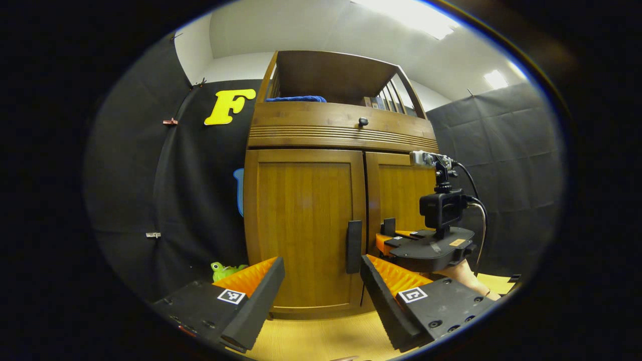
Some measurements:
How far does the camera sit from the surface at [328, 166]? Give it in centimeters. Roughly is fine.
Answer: 36
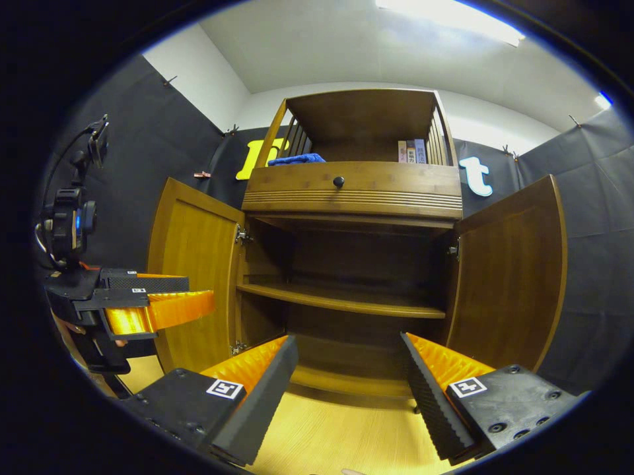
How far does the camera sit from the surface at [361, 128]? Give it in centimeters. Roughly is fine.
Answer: 82
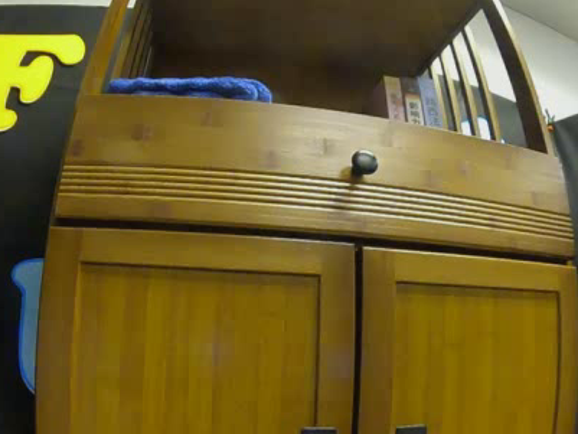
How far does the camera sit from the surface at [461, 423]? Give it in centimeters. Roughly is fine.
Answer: 39
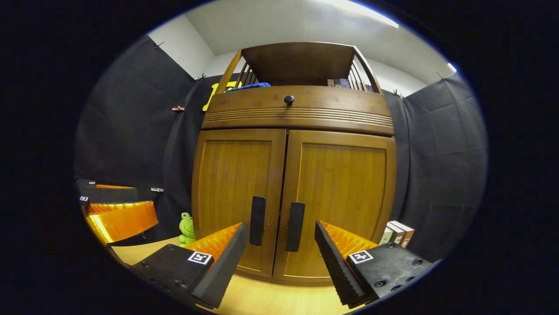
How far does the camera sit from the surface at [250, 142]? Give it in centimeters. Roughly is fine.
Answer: 35
